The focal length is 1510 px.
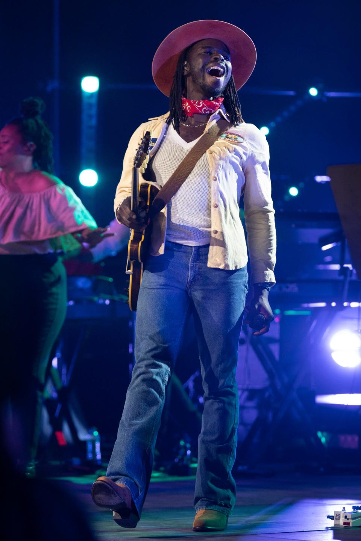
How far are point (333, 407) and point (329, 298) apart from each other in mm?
967

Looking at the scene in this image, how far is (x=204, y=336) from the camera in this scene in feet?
20.0

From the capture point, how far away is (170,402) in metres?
10.9

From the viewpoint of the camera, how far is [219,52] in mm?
6574

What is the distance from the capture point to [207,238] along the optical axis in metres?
6.11

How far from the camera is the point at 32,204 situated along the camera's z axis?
9094mm

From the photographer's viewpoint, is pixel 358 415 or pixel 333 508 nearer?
pixel 333 508

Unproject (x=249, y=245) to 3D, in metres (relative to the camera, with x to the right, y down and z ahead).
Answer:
(0.30, -0.11, 6.61)

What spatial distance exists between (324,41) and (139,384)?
35.5 feet

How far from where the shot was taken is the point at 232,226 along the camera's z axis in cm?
616

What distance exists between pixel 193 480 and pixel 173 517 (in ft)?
10.6

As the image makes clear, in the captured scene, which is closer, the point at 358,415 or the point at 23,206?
the point at 23,206

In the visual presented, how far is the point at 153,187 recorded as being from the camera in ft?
19.9

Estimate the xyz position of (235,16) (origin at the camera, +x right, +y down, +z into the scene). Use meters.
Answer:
(0.56, -2.60, 15.49)

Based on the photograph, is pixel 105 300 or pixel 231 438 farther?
pixel 105 300

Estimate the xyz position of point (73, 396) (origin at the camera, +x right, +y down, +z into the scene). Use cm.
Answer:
(-82, 96, 1152)

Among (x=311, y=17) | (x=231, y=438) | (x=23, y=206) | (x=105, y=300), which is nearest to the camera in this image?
(x=231, y=438)

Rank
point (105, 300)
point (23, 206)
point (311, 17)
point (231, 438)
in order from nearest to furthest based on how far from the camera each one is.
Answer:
point (231, 438) → point (23, 206) → point (105, 300) → point (311, 17)

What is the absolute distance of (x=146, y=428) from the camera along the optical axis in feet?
18.4

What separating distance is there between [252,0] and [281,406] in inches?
247

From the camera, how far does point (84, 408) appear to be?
459 inches

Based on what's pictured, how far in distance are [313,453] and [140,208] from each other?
519 centimetres

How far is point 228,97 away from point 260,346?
14.8 feet
